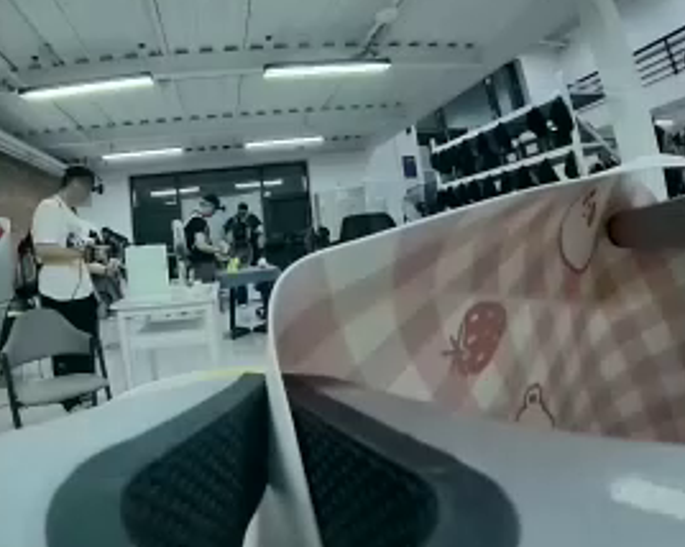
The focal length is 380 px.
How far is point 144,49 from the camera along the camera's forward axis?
9.029 ft

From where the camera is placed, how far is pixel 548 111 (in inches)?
109.05

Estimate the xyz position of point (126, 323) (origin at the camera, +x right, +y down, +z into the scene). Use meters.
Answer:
(-1.181, 0.323, 1.958)

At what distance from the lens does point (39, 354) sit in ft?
5.484

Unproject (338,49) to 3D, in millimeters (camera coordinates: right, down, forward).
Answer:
(33, -2208, 3435)

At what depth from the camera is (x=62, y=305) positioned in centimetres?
200.1

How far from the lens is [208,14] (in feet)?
8.032

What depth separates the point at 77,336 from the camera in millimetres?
1874

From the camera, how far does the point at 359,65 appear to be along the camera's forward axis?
315.5 centimetres

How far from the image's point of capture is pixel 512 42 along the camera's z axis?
3.492 m

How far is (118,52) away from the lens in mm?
2684
